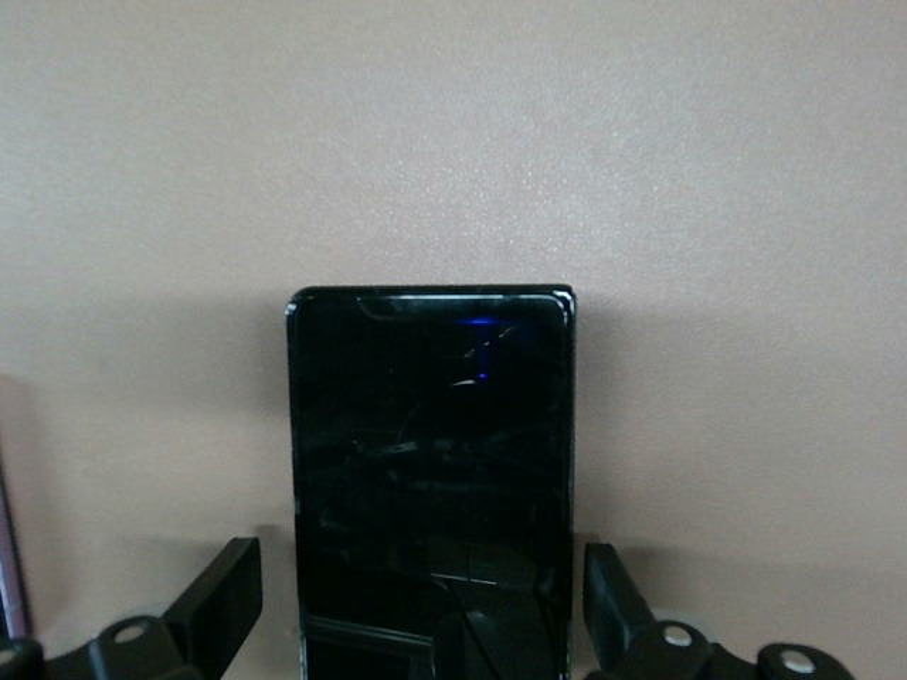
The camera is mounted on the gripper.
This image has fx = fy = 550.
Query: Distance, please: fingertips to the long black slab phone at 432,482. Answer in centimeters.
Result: 4.2 cm
